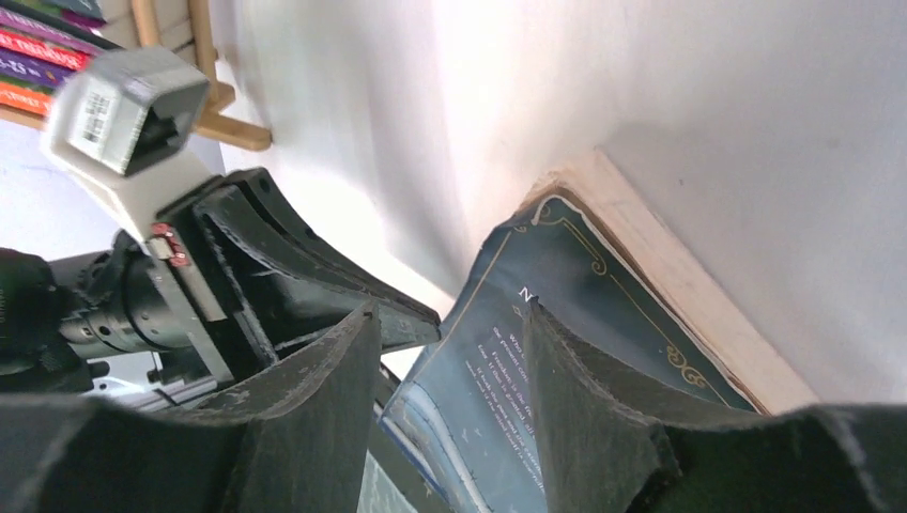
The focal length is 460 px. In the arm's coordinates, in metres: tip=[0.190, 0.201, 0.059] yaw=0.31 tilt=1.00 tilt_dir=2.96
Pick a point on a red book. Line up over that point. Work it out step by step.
Red book: pixel (55, 56)
Spot straight below the gripper: (519, 281)
Gap right in the picture ≈ -0.390 m
Gap up in the picture ≈ 0.056 m
Picture right, in the arm's axes = (cos(yaw), sin(yaw)) = (cos(0.31), sin(0.31)) = (0.952, 0.305)
Picture up, in the arm's axes = (-sin(yaw), cos(yaw)) = (-0.305, 0.952)
Move = gap right × picture right + gap up × picture up = -0.390 × (0.952, 0.305) + 0.056 × (-0.305, 0.952) = (-0.388, -0.066) m
New position = tip + move = (0.190, 0.201) + (-0.388, -0.066) = (-0.198, 0.135) m
Length of the move = √((-0.388)² + (-0.066)²) = 0.394 m
Already lined up (within 0.02 m)? 0.394 ≥ 0.02, so no
